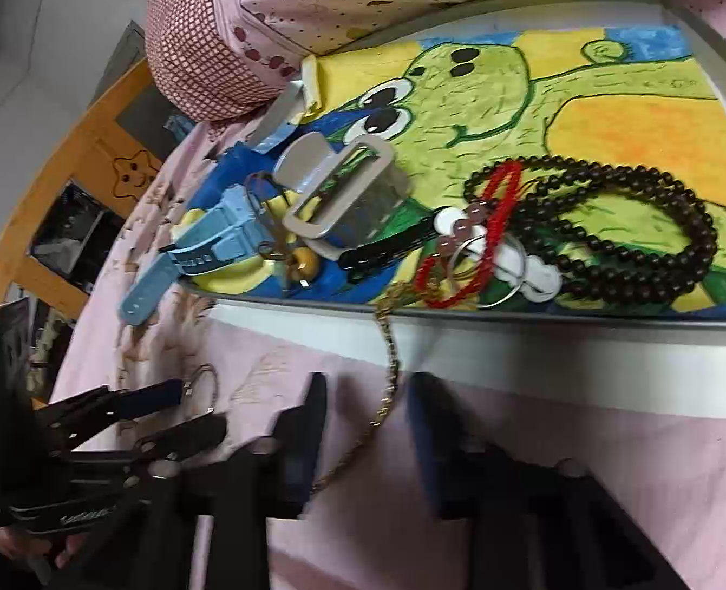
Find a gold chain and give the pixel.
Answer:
(388, 353)

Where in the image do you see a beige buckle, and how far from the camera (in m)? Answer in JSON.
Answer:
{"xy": [340, 196], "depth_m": 0.141}

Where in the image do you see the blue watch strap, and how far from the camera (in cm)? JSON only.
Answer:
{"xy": [145, 293], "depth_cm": 16.8}

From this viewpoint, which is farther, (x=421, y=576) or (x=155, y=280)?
(x=155, y=280)

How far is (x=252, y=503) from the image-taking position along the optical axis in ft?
0.194

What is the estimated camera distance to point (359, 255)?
0.490ft

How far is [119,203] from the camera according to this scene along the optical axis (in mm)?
411

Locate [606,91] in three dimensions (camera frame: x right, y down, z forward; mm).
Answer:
(129, -109, 116)

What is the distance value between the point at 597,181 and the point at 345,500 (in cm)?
15.5

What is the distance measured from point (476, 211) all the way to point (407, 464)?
0.094 metres

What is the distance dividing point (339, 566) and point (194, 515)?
0.200 feet

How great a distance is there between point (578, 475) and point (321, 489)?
0.092 m

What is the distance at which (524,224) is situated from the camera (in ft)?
0.355

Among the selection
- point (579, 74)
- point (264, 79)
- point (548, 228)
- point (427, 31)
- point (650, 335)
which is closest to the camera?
point (650, 335)

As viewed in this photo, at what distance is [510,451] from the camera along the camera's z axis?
88 mm

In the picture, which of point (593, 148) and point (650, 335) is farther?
point (593, 148)

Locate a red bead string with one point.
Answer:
[497, 223]

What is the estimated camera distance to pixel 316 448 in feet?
0.289

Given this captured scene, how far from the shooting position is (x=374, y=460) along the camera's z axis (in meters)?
0.109

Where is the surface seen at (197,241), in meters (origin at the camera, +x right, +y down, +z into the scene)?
(-0.105, -0.034, 0.191)

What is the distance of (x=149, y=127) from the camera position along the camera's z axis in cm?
129.5
